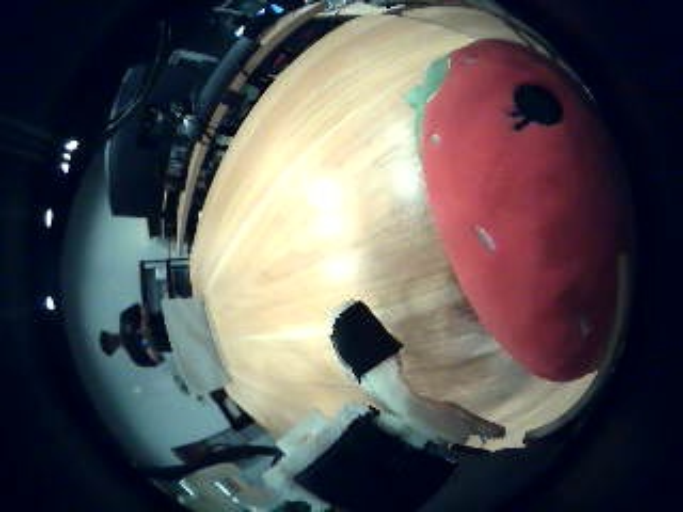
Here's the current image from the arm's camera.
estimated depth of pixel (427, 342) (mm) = 90
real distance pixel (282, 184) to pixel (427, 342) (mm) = 198
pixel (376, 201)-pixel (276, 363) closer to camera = pixel (376, 201)
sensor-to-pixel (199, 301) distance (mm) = 420
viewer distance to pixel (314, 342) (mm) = 148
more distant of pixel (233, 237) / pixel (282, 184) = pixel (233, 237)
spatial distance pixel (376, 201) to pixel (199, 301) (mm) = 633
